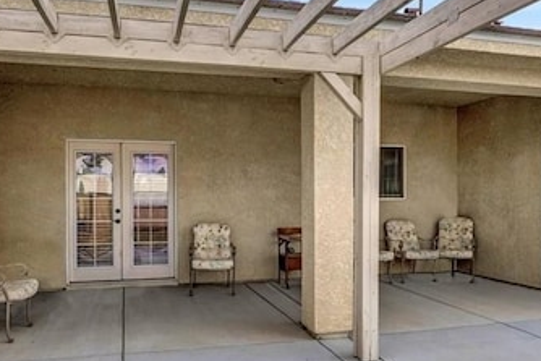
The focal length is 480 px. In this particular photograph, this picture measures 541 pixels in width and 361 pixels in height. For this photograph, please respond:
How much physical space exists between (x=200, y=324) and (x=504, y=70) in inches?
169

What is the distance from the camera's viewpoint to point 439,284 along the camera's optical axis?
7226 mm

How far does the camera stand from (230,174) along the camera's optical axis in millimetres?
7278

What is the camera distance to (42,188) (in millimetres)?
6630

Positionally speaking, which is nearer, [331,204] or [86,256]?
[331,204]

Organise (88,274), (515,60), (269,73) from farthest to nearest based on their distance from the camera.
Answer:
(88,274) → (515,60) → (269,73)

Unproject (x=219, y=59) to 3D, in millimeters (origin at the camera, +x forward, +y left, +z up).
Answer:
(3877, 409, 971)

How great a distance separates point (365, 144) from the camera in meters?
4.07

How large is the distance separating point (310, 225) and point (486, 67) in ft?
8.55

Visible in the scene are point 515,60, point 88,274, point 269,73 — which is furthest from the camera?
point 88,274

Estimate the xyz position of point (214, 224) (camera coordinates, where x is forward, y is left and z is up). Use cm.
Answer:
(706, 82, -64)

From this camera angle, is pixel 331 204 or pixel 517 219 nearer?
pixel 331 204

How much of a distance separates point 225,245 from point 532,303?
13.3ft

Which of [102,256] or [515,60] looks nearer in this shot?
[515,60]

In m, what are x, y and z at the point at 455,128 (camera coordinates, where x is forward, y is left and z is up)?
(8.40, -3.20, 0.89)

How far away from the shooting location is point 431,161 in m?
8.22

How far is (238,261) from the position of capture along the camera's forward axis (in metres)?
7.25

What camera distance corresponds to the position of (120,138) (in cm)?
687

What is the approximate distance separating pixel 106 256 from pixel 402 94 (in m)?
4.91

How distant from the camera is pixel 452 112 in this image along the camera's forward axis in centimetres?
837

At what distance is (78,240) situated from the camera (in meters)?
6.80

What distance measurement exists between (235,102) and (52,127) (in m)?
2.60

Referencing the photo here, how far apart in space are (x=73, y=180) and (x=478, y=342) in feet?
17.8
